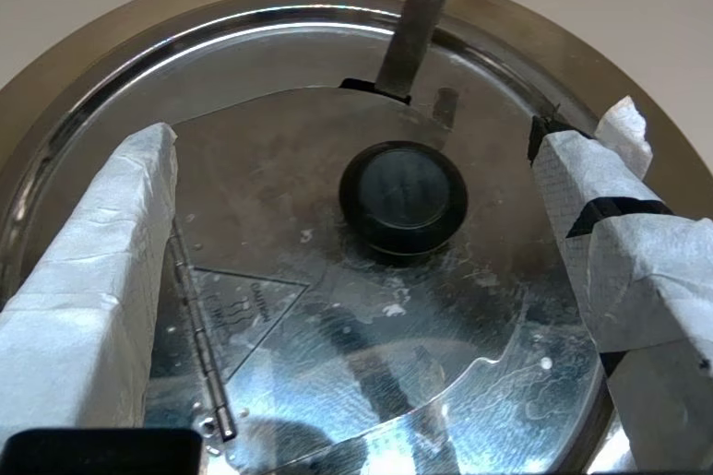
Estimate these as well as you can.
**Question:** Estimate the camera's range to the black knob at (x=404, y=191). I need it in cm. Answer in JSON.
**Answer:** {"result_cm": 19.8}

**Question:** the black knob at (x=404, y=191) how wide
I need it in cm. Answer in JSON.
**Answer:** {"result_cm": 4.1}

